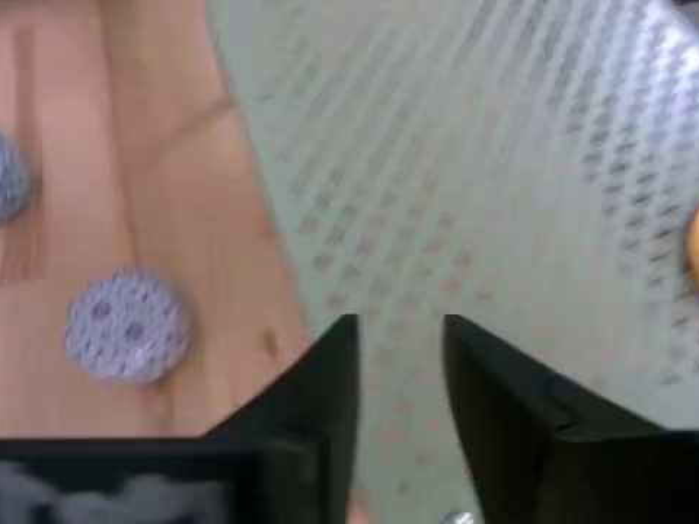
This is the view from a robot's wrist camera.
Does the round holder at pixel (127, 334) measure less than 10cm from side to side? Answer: Yes
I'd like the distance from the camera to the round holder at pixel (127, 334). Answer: Roughly 25.5cm
